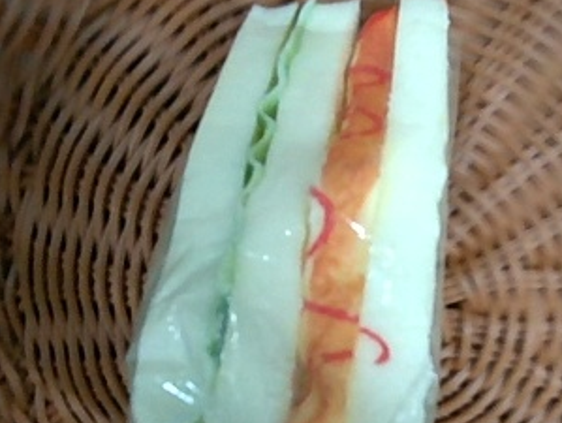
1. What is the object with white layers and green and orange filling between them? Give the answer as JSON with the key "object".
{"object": "sandwich"}
2. What distance separates the point at (31, 27) from the camera, in centimetres? Round it. Tell me briefly.
About 20 centimetres.
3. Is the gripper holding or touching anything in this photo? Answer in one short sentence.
No gripper is visible in the photo, so nothing can be seen being held or touched by it.
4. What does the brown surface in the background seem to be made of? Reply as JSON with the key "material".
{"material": "woven wicker"}
5. The wrapped sandwich near (307, 320) is how far from the camera, in centimetres? Round it. Answer in a sentence.
The depth is 13 centimetres.
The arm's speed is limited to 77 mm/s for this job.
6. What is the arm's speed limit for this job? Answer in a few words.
77 mm/s
